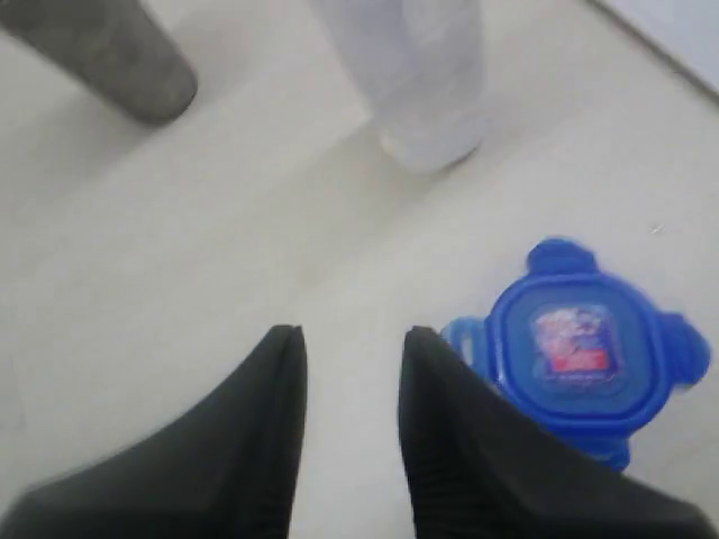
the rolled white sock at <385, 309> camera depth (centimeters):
Not visible.
depth at the point at <312, 106> (centimeters):
38
container visible:
Yep.
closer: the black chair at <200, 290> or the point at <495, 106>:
Black chair not visible.
the point at <107, 249> vs the point at <694, 391> farther:
point at <107, 249>
